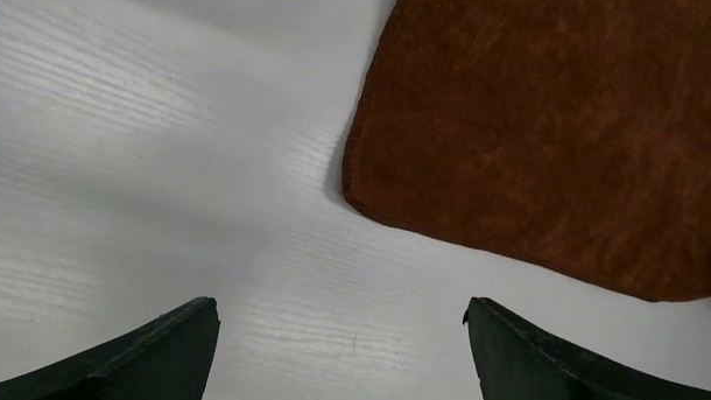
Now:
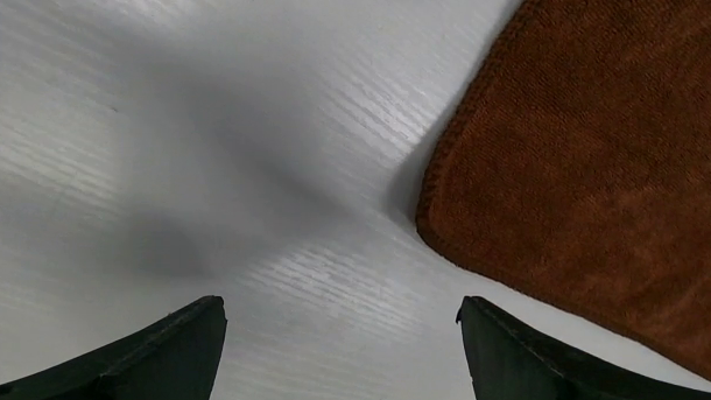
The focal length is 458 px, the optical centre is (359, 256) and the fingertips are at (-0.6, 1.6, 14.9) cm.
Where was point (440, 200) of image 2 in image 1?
[358, 179]
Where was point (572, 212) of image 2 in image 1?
[454, 174]
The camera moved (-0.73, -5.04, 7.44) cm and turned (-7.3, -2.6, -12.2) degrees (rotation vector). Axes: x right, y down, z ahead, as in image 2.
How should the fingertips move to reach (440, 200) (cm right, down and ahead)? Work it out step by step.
Same point in image 1: (358, 179)
Lens distortion: small
With the camera's turn undone = (358, 179) rotated by (7.3, 2.6, 12.2) degrees = (402, 121)
Disparity in y = 121 − 200 = -79 px
Pixels from centre = 121 − 256 = -135 px
Depth = (focal length × move down − pixels from centre × move ahead) / disparity = (458 × (-5.04) − (-135) × 7.44) / (-79) = (-2308.32 − (-1004.4)) / (-79) = -1303.92 / (-79) = 16.5 cm
Right of the camera = (x − centre x) × depth / focal length = (440 − 359) × 16.5 / 458 = 2.9 cm
Down from the camera = (y − centre y) × depth / focal length = (200 − 256) × 16.5 / 458 = -2.0 cm
From the fingertips = (right, down, depth) − fingertips = (2.9, -2.0, 16.5) − (-0.6, 1.6, 14.9) = (3.5, -3.6, 1.6) cm
Is that point where the fingertips would close? no
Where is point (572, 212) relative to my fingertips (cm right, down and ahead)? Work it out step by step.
Same point in image 1: (454, 174)
Lens distortion: small
With the camera's turn undone = (454, 174) rotated by (7.3, 2.6, 12.2) degrees = (501, 137)
Disparity in y = 137 − 212 = -75 px
Pixels from centre = 137 − 256 = -119 px
Depth = (focal length × move down − pixels from centre × move ahead) / disparity = (458 × (-5.04) − (-119) × 7.44) / (-75) = (-2308.32 − (-885.36)) / (-75) = -1422.96 / (-75) = 19.0 cm
Right of the camera = (x − centre x) × depth / focal length = (572 − 359) × 19.0 / 458 = 8.8 cm
Down from the camera = (y − centre y) × depth / focal length = (212 − 256) × 19.0 / 458 = -1.8 cm
From the fingertips = (right, down, depth) − fingertips = (8.8, -1.8, 19.0) − (-0.6, 1.6, 14.9) = (9.4, -3.4, 4.1) cm
Is that point where the fingertips would close? no
